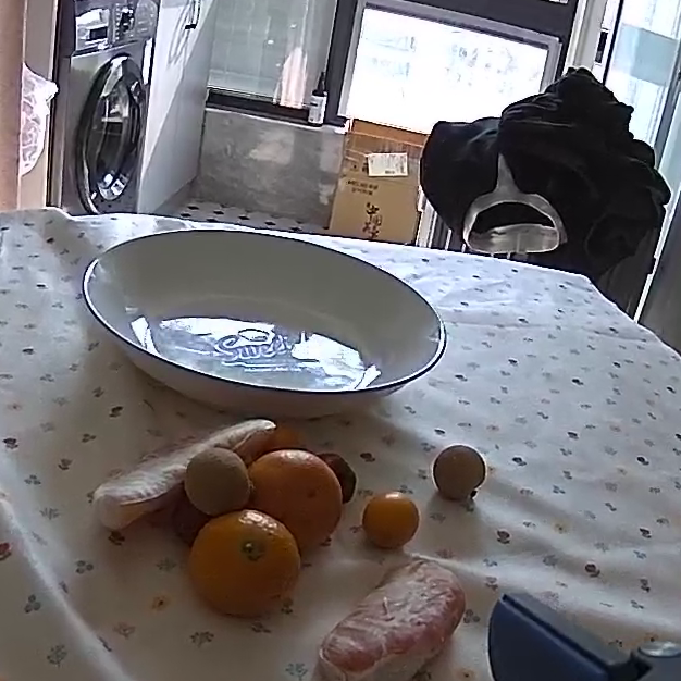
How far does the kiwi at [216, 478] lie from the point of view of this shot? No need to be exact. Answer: 31 cm.
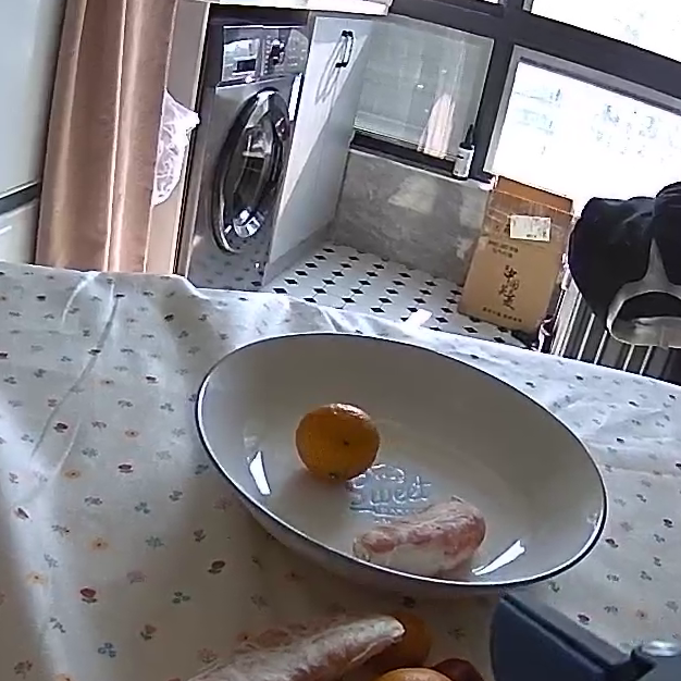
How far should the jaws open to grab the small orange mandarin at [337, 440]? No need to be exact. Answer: 4 cm.
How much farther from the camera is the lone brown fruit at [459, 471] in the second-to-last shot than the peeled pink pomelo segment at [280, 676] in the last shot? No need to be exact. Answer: 12 cm.
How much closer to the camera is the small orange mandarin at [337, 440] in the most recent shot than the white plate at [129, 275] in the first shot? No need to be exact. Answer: 10 cm.
